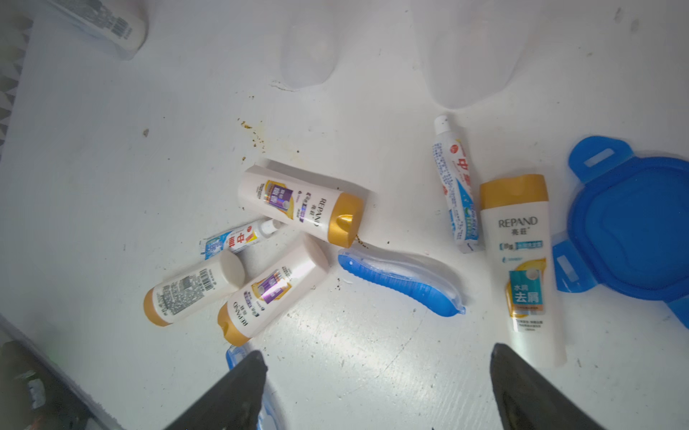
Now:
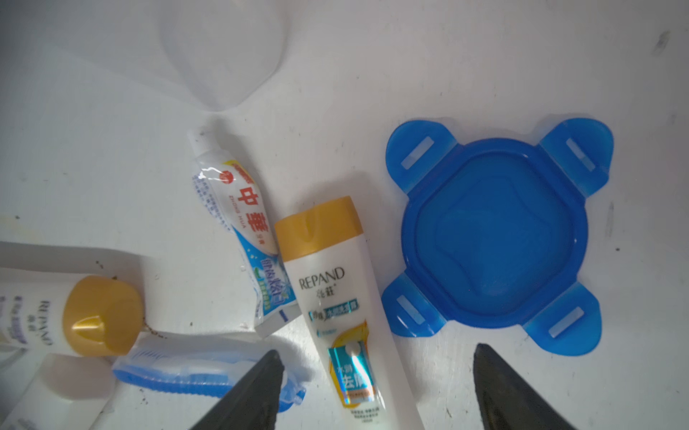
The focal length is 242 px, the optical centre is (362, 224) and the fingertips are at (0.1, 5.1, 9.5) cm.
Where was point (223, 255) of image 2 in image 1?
[425, 201]
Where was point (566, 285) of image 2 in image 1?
out of view
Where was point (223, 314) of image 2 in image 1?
[413, 241]
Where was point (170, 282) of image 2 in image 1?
[382, 211]
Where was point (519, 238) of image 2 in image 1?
[677, 233]
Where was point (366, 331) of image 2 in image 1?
[544, 265]
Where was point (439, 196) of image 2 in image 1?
[612, 191]
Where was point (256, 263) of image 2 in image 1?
[467, 204]
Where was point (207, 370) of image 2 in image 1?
[402, 272]
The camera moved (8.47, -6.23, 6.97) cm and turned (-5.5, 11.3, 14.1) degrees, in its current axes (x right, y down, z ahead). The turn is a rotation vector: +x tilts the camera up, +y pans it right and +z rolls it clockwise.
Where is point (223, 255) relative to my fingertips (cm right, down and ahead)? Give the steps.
In image 1: (425, 201)
Lens distortion: small
Corrected for the turn = (425, 201) rotated by (5.5, -11.3, -14.1) degrees = (367, 170)
Shift in x = 367 - 223 = 144 px
Pixels from centre = 367 - 362 = 5 px
Depth = (focal length * move right - pixels from centre * move ahead) / shift = (242 * 8.47 - 5 * 6.97) / 144 = (2049.74 - 34.85) / 144 = 2014.89 / 144 = 14.0 cm
Right of the camera: about -8.2 cm
Down from the camera: about 1.7 cm
From the fingertips = (right, down, depth) - fingertips = (-8.2, 1.7, 14.0) - (0.1, 5.1, 9.5) = (-8.3, -3.4, 4.5) cm
Between the fingers? no
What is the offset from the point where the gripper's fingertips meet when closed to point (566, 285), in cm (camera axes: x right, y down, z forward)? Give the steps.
In image 1: out of view, so can't triangulate
Depth by eye: about 11.6 cm
Right of the camera: about 9.7 cm
Down from the camera: about 2.7 cm
From the fingertips = (right, down, depth) - fingertips = (9.7, 2.7, 11.6) - (0.1, 5.1, 9.5) = (9.6, -2.4, 2.1) cm
Between the fingers? no
